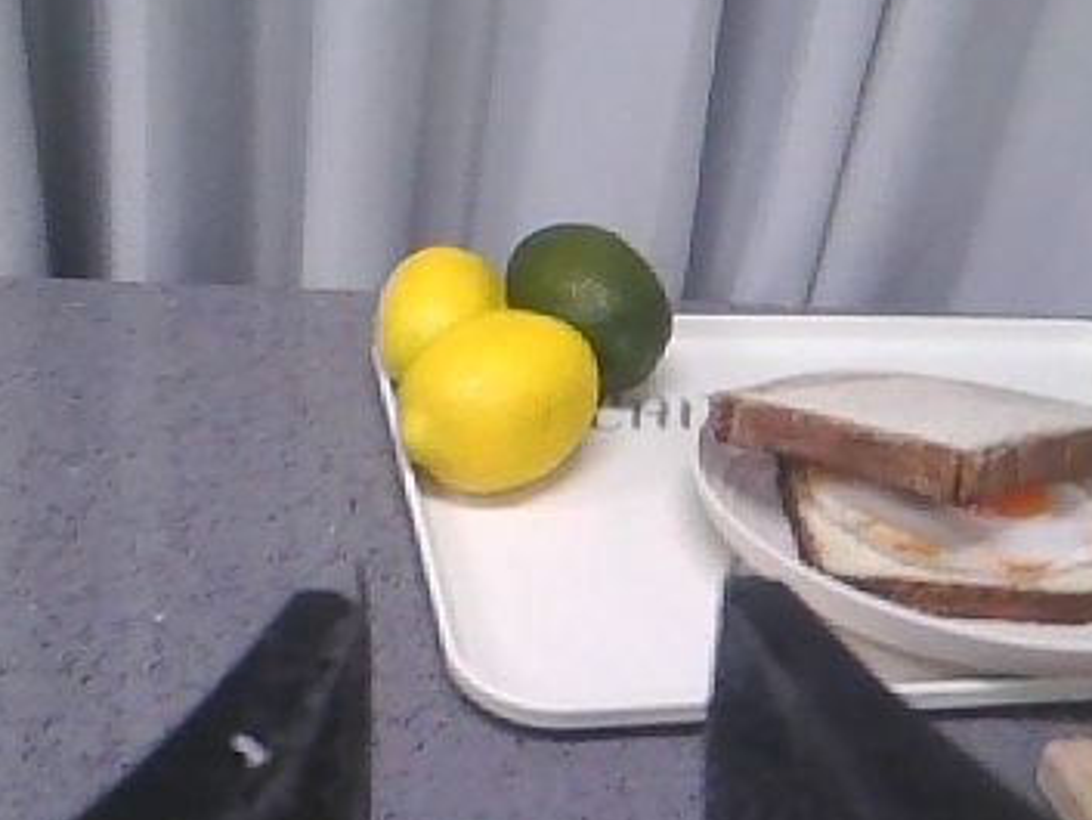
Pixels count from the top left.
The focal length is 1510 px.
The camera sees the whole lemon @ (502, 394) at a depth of 53.7 cm.
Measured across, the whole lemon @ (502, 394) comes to 7.2 cm.
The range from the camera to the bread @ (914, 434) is 50.5 cm.
